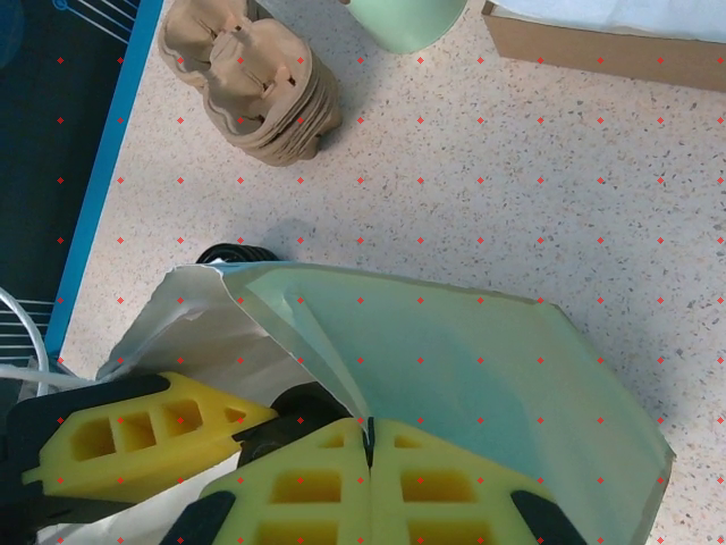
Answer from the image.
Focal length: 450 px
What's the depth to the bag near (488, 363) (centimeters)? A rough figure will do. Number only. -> 14
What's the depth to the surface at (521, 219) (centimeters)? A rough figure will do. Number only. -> 35
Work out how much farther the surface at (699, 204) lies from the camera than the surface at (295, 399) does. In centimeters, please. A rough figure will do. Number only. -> 15
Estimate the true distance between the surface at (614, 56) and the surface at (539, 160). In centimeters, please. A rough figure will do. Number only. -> 8
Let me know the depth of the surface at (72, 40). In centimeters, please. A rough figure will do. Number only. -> 63
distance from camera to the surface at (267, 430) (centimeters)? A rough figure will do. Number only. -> 13
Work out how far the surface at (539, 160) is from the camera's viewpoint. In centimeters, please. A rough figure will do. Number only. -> 34
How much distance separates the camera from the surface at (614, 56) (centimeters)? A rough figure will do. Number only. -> 30
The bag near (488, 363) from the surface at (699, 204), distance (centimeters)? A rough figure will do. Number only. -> 25
